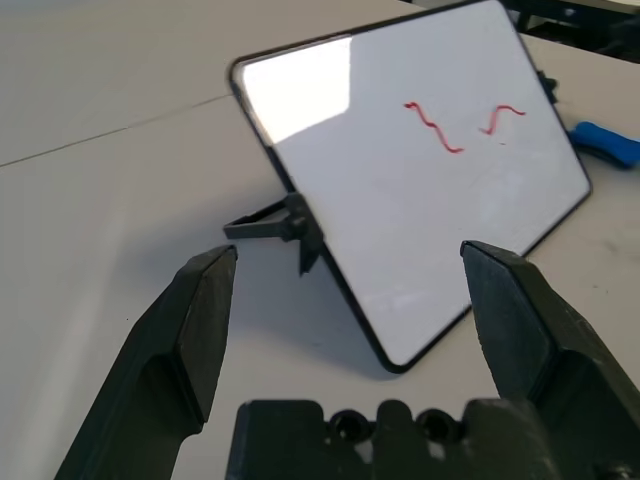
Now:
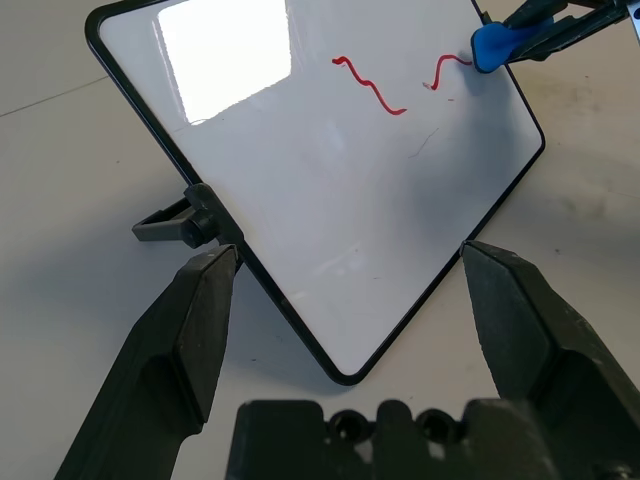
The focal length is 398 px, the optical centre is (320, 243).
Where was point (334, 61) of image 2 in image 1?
[405, 105]
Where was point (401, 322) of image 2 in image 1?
[446, 329]
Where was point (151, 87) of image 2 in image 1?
[268, 116]
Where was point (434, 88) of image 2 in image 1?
[489, 133]
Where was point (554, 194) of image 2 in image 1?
[598, 236]
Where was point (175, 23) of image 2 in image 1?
[288, 70]
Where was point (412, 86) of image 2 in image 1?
[470, 129]
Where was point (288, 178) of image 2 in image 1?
[362, 196]
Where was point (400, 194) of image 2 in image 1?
[453, 220]
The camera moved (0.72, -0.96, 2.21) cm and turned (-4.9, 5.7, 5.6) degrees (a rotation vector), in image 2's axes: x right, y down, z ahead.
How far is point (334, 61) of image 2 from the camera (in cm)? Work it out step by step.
Same point in image 1: (405, 105)
Lens distortion: small
Without the rotation = (405, 105) rotated by (4.9, -5.7, -5.6) degrees = (351, 62)
Disparity in x = 351 − 334 = 17 px
Pixels from centre = 351 − 320 = 31 px
Depth = (focal length × move right − pixels from centre × move ahead) / disparity = (398 × 0.72 − 31 × 2.21) / 17 = (286.56 − 68.51) / 17 = 218.05 / 17 = 12.8 cm
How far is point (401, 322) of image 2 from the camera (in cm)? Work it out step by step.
Same point in image 1: (446, 329)
Lens distortion: small
Without the rotation = (446, 329) rotated by (4.9, -5.7, -5.6) degrees = (408, 282)
Disparity in y = 282 − 322 = -40 px
Pixels from centre = 282 − 243 = 39 px
Depth = (focal length × move down − pixels from centre × move ahead) / disparity = (398 × (-0.96) − 39 × 2.21) / (-40) = (-382.08 − 86.19) / (-40) = -468.27 / (-40) = 11.7 cm
